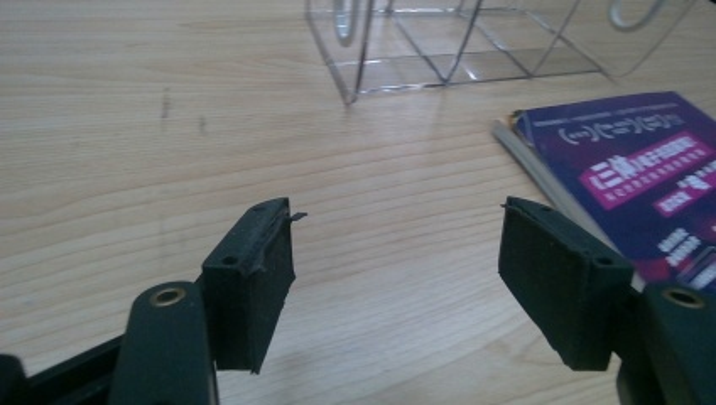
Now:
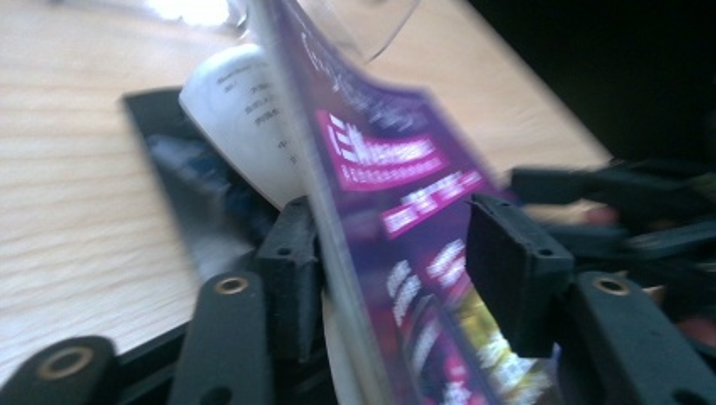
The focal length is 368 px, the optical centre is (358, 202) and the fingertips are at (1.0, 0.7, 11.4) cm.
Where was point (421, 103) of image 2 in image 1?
[673, 104]
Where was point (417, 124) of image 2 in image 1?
[674, 124]
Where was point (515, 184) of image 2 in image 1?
out of view
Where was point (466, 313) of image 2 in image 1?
out of view
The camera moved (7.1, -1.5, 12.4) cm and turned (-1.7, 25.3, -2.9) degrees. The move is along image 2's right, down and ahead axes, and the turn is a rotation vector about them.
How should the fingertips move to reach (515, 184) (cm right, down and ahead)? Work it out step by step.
Same point in image 1: out of view, so can't triangulate
Depth ≈ 22.3 cm
Right of the camera = (x − centre x) × depth / focal length = (515 − 358) × 22.3 / 368 = 9.5 cm
Down from the camera = (y − centre y) × depth / focal length = (184 − 202) × 22.3 / 368 = -1.1 cm
Offset = (right, down, depth) − fingertips = (9.5, -1.1, 22.3) − (1.0, 0.7, 11.4) = (8.5, -1.8, 10.9) cm
Between the fingers? no
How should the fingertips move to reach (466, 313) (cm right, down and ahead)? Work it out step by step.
Same point in image 1: out of view, so can't triangulate
Depth ≈ 14.4 cm
Right of the camera = (x − centre x) × depth / focal length = (466 − 358) × 14.4 / 368 = 4.2 cm
Down from the camera = (y − centre y) × depth / focal length = (313 − 202) × 14.4 / 368 = 4.3 cm
Offset = (right, down, depth) − fingertips = (4.2, 4.3, 14.4) − (1.0, 0.7, 11.4) = (3.2, 3.6, 3.0) cm
Between the fingers? no
